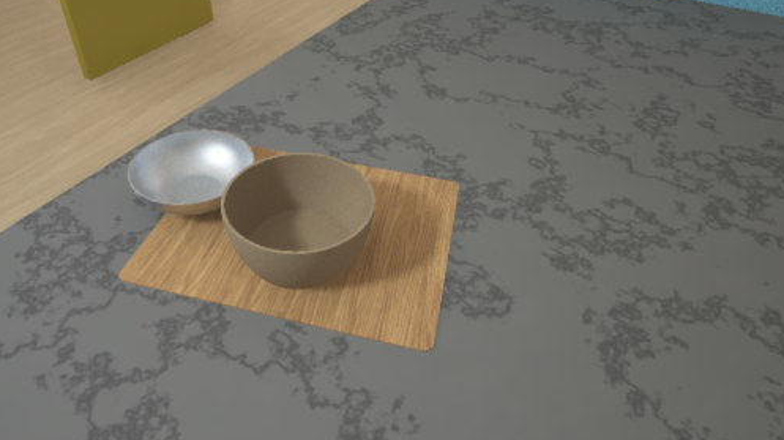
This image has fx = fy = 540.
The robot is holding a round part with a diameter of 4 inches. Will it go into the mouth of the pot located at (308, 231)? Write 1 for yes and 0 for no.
1
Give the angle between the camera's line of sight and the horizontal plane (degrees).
43
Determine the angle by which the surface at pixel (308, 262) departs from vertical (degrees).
5
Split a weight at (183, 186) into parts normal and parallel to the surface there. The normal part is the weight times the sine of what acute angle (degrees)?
89
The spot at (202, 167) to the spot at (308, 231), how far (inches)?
8
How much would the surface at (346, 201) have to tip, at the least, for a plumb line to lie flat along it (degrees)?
18
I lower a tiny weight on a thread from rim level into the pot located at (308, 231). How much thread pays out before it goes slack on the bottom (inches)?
3
